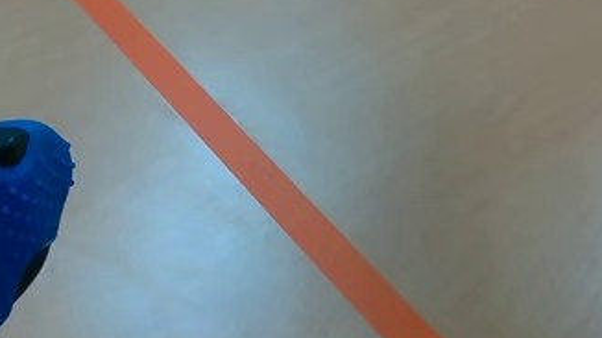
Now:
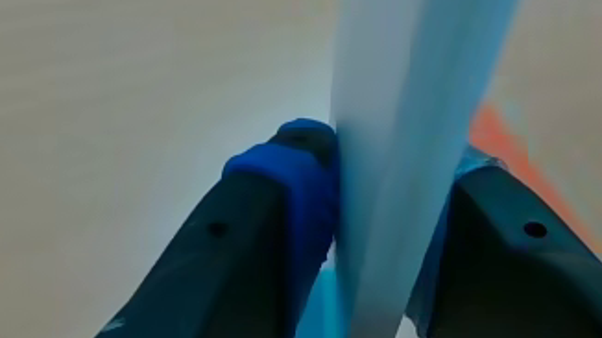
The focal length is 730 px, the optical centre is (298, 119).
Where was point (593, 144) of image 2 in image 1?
[289, 91]
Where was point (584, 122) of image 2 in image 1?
[281, 74]
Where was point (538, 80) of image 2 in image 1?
[241, 46]
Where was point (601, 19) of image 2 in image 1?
out of view
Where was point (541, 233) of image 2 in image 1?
on the gripper
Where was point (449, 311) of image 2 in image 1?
on the gripper
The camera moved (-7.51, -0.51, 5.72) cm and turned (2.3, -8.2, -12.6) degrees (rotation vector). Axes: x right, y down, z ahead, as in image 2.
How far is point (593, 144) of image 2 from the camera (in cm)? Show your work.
In image 1: (289, 91)
Lens distortion: small
With the camera's turn undone = (289, 91) rotated by (-2.3, 8.2, 12.6) degrees = (396, 130)
Shift in x = 396 - 593 = -197 px
Pixels from centre = 396 - 298 = 98 px
Depth = (focal length * move right - pixels from centre * move ahead) / shift = (730 * (-7.51) - 98 * 5.72) / (-197) = (-5482.3 - 560.56) / (-197) = -6042.86 / (-197) = 30.7 cm
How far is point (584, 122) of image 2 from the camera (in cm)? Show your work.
In image 1: (281, 74)
Lens distortion: small
With the camera's turn undone = (281, 74) rotated by (-2.3, 8.2, 12.6) degrees = (392, 112)
Shift in x = 392 - 584 = -192 px
Pixels from centre = 392 - 298 = 94 px
Depth = (focal length * move right - pixels from centre * move ahead) / shift = (730 * (-7.51) - 94 * 5.72) / (-192) = (-5482.3 - 537.68) / (-192) = -6019.98 / (-192) = 31.4 cm
